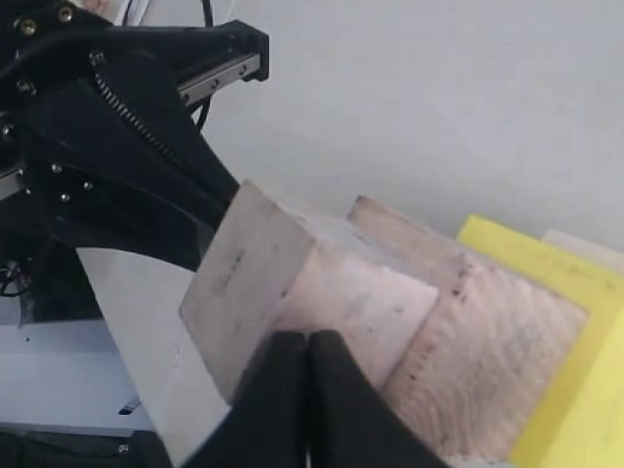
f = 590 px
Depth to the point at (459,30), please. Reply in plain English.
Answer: Roughly 430 millimetres from the viewpoint.
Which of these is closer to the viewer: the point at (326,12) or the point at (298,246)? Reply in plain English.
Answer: The point at (298,246), by the look of it.
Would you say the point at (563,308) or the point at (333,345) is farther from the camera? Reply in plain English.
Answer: My answer is the point at (563,308).
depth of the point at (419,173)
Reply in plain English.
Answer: Depth: 418 millimetres.
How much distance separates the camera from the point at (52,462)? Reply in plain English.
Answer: That's 480 millimetres.
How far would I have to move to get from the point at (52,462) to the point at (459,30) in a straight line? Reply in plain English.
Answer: Around 456 millimetres, point to point.
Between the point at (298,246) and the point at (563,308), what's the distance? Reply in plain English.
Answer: Roughly 74 millimetres in a straight line.
